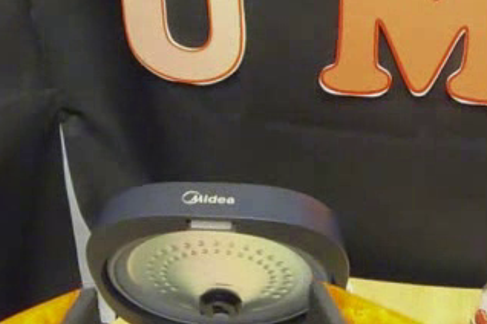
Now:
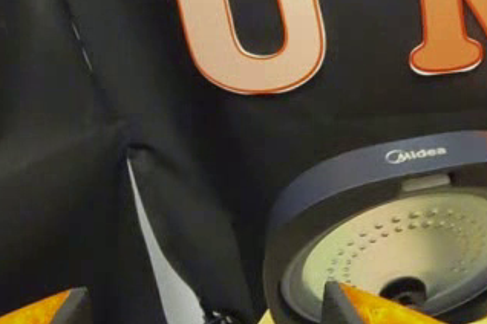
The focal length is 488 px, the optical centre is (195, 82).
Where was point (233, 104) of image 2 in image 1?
[159, 87]
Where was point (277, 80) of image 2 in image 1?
[198, 73]
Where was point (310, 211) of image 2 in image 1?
[121, 224]
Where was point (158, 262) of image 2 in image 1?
[77, 219]
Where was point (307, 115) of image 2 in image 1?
[220, 109]
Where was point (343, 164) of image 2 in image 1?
[158, 191]
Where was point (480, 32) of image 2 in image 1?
[391, 63]
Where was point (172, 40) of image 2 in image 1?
[112, 19]
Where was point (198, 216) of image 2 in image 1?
[116, 184]
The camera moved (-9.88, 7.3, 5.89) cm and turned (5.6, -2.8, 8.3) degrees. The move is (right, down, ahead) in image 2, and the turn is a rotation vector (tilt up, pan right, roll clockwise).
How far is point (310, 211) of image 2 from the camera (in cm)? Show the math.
Same point in image 1: (121, 224)
Lens distortion: too large to triangulate
Depth by eye ≈ 30.1 cm
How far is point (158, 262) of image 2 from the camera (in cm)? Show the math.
Same point in image 1: (77, 219)
Lens distortion: too large to triangulate
Depth by eye ≈ 120.4 cm
